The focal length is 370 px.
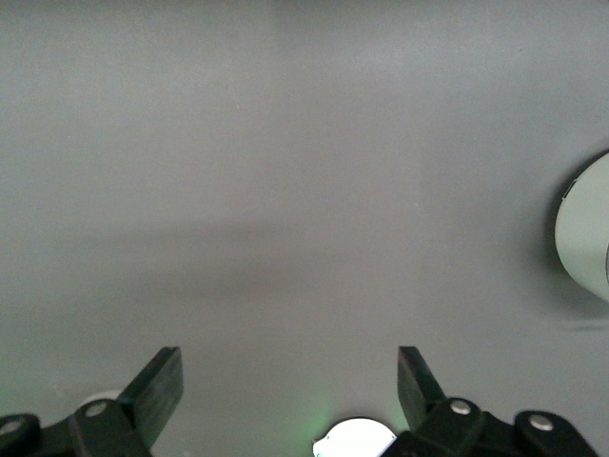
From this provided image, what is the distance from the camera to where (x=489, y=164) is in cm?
55.4

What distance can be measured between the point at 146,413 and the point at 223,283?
528 millimetres

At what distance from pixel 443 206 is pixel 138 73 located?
50.6cm

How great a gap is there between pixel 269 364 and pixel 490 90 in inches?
22.87

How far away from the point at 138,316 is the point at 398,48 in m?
0.621

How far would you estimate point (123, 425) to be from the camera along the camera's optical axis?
0.097 m

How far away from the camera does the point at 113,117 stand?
56.5cm

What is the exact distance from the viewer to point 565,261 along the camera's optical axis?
555mm

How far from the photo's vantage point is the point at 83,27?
528 mm

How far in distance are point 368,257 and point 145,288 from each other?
0.396 m

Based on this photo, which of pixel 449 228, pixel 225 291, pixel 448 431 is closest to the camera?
pixel 448 431

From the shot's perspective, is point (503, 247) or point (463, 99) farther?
point (503, 247)

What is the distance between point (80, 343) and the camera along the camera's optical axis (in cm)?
69.5

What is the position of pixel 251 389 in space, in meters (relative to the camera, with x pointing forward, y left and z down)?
(0.704, 0.106, 0.307)

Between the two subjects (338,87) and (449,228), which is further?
(449,228)

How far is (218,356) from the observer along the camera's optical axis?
2.247 ft

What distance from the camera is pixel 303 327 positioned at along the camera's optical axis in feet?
2.151

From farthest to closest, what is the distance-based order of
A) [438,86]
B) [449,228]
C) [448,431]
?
[449,228], [438,86], [448,431]

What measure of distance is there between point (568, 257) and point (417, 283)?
0.735 feet

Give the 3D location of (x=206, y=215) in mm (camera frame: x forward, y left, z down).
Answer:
(604, 166, -23)

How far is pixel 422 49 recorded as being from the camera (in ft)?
1.681

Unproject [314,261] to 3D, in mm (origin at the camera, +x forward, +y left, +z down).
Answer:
(617, -12, 52)

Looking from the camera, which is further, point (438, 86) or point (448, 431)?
point (438, 86)
